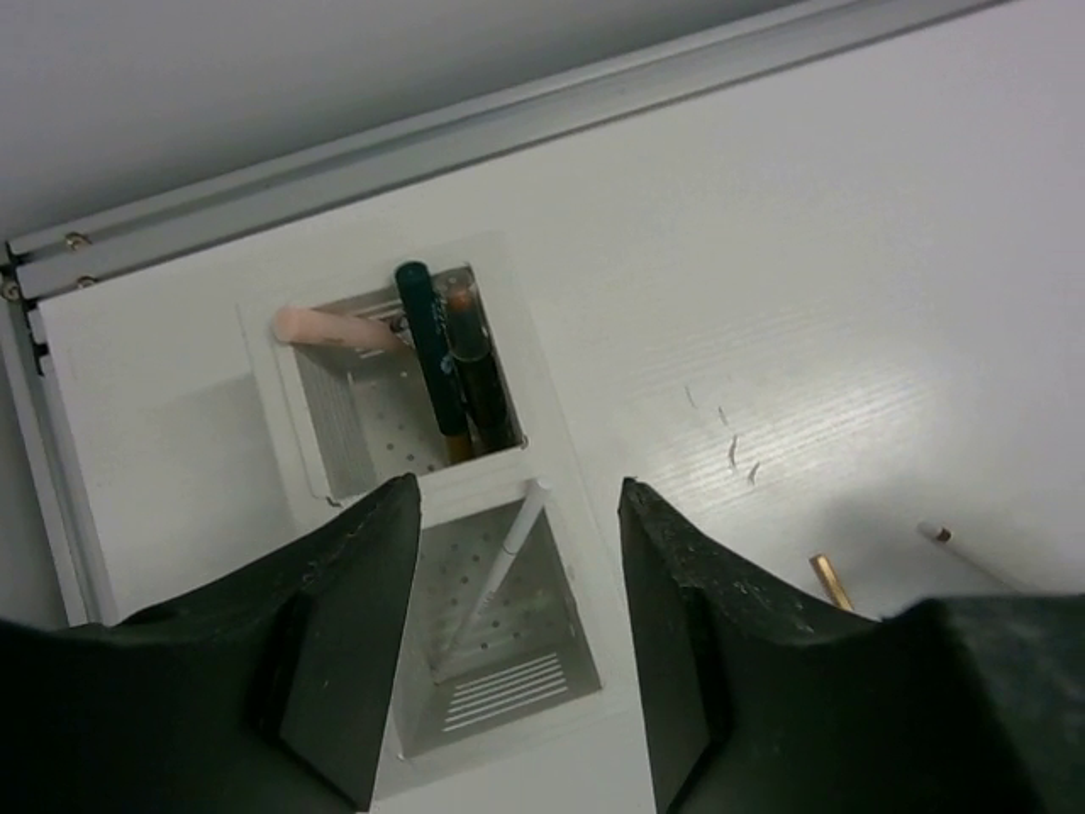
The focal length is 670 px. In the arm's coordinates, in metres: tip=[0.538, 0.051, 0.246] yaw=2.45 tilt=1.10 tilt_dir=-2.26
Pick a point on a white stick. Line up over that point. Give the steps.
White stick: at (539, 487)
Spot straight below the gripper: (529, 517)
Error right in the picture ≈ 0.003 m
Error up in the picture ≈ 0.010 m
Picture right, in the arm's axes = (cos(yaw), sin(yaw)) = (cos(2.45), sin(2.45)) = (-0.770, 0.638)
Picture up, in the arm's axes = (-sin(yaw), cos(yaw)) = (-0.638, -0.770)
Move = error right * picture right + error up * picture up = 0.003 * (-0.770, 0.638) + 0.010 * (-0.638, -0.770) = (-0.009, -0.006) m
Goal = tip + move = (0.538, 0.051) + (-0.009, -0.006) = (0.529, 0.045) m
Distance to move = sqrt((-0.009)^2 + (-0.006)^2) = 0.011 m
Lined up before moving (within 0.02 m)? 0.011 < 0.02, so yes
